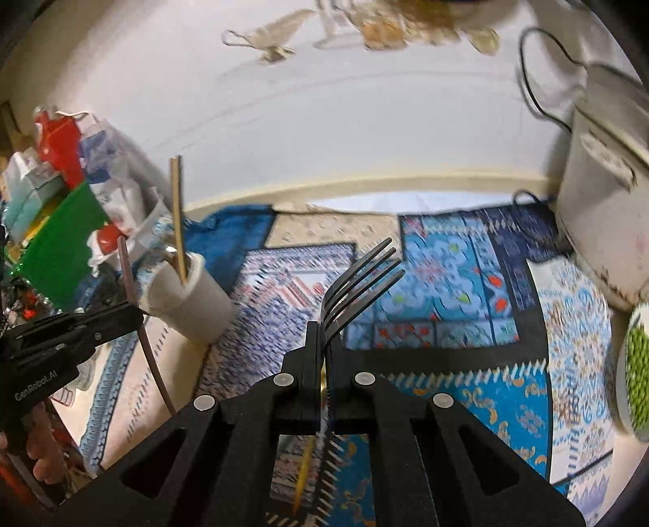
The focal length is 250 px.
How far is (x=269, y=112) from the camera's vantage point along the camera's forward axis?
1.046 ft

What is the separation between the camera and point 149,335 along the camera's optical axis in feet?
1.11

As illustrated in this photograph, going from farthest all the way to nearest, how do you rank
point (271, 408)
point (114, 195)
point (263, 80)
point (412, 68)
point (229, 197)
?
point (229, 197) → point (114, 195) → point (263, 80) → point (412, 68) → point (271, 408)

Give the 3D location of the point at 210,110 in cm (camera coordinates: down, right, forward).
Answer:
(-25.6, -17.3, 32.2)

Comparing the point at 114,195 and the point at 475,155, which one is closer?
the point at 475,155

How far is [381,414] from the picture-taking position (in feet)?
0.20

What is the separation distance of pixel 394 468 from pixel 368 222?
34.8cm

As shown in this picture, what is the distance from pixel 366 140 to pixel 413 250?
6.94 inches

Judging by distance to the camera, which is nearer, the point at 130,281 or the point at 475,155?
the point at 130,281

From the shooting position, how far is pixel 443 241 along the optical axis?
304mm

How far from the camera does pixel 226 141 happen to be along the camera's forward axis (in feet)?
1.20

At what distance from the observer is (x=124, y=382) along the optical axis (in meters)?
0.28

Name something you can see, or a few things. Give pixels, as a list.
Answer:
- four-tined metal fork (357,284)

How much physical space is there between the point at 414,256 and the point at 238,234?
302 millimetres

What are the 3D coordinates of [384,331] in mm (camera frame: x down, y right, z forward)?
(67, 71, 252)

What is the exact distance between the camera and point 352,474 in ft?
0.54

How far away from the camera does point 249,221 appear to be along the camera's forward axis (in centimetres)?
45.5

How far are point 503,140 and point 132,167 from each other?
724 mm
